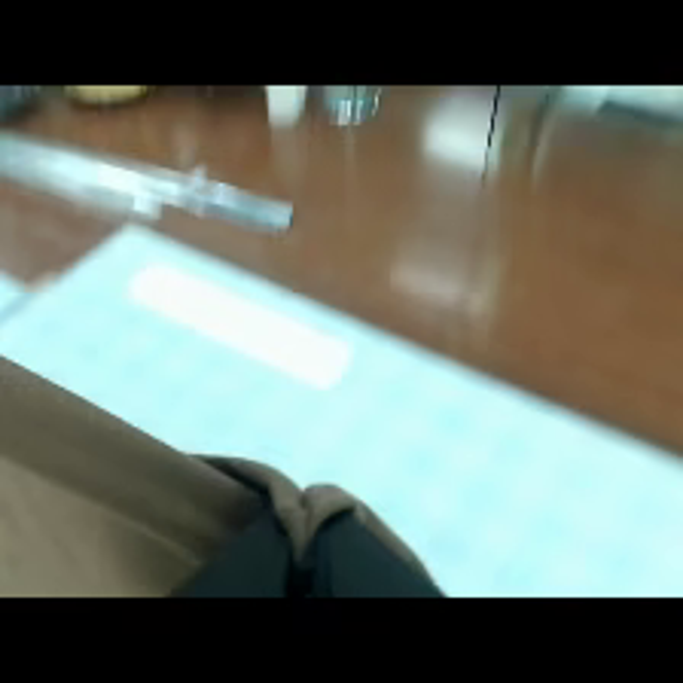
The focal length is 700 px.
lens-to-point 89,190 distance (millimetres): 1180
